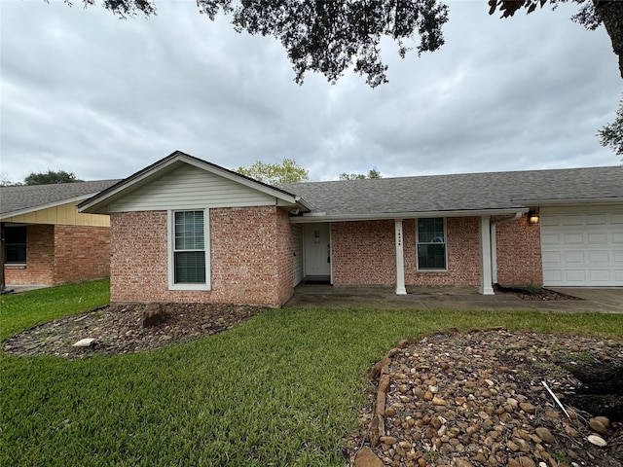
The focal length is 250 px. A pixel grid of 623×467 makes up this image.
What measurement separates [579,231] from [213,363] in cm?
1128

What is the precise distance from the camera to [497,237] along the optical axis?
8.55 meters

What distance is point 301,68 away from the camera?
525 cm

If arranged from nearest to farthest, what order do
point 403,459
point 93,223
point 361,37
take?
point 403,459 < point 361,37 < point 93,223

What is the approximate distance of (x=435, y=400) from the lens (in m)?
2.47

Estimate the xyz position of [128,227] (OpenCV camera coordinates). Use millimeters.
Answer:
(-4842, -168, 6645)

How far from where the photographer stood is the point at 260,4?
4586mm

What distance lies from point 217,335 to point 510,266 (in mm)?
9294

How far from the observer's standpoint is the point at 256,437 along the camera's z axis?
2158mm

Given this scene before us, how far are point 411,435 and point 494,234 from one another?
28.1 ft

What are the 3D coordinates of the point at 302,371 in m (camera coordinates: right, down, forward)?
(-0.12, 1.78, 3.24)

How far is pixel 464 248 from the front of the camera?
8.45 m

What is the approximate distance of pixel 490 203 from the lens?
731 centimetres

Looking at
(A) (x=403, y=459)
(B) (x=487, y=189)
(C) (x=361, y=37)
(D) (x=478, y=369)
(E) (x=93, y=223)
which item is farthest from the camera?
(E) (x=93, y=223)

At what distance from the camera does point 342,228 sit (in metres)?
9.13

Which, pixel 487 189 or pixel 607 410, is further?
pixel 487 189

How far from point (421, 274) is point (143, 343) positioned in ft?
26.3

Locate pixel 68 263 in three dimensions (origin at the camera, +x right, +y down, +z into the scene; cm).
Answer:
(-1029, 126, 1061)

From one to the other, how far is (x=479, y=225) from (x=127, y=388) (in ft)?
31.8

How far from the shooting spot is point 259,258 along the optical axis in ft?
20.2

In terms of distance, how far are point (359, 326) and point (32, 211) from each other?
1230 centimetres

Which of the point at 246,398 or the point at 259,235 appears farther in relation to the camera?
the point at 259,235

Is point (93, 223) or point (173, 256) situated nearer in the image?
point (173, 256)
